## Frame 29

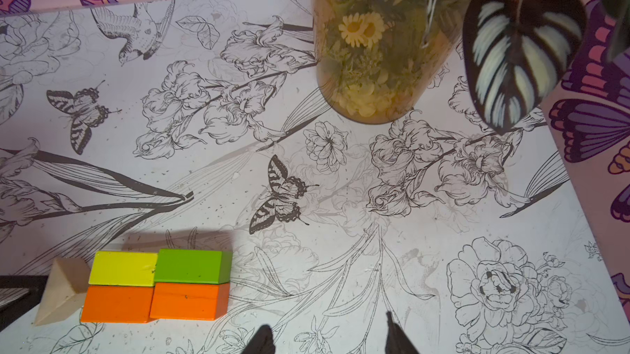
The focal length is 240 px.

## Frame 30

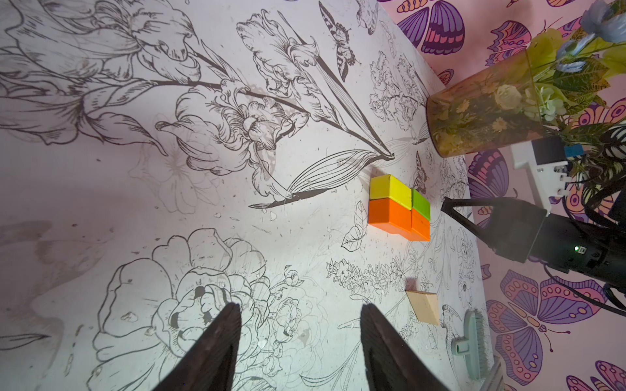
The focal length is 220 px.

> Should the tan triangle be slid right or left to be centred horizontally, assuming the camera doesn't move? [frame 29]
right
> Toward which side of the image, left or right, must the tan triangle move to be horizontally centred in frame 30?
left
